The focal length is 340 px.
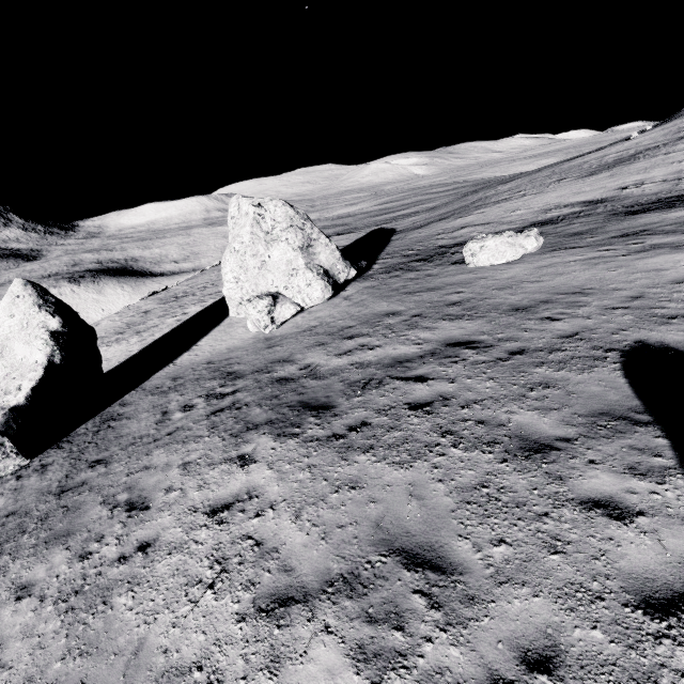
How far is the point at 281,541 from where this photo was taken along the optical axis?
493 centimetres

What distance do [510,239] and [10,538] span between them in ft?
60.0

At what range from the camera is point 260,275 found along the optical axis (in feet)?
52.6

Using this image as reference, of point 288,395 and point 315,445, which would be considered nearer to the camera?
point 315,445

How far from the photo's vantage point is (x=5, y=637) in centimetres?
521

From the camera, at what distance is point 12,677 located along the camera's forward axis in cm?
457

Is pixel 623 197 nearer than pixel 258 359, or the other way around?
pixel 258 359

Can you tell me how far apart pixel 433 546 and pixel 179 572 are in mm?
3795

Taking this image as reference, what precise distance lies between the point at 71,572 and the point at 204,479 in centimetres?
252

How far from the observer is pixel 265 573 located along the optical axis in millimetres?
4598

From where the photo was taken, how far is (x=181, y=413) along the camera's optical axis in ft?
35.2

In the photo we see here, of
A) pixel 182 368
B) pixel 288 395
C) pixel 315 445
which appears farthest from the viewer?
pixel 182 368

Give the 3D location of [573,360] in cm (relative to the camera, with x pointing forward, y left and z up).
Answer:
(706, -478, -39)

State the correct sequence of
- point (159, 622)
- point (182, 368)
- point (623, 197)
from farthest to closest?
point (623, 197) > point (182, 368) > point (159, 622)

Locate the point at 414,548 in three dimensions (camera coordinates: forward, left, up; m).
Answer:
(4.33, -0.91, -2.62)

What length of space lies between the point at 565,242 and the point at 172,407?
1708 centimetres

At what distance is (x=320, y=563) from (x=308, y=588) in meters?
0.31

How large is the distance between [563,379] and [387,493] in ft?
13.6

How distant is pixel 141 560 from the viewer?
5602 millimetres

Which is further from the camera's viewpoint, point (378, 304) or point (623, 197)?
point (623, 197)

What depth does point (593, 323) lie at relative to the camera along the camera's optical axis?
8219mm

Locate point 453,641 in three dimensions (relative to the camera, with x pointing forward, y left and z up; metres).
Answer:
(3.40, -1.11, -2.98)

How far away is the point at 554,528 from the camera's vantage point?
4.14 meters
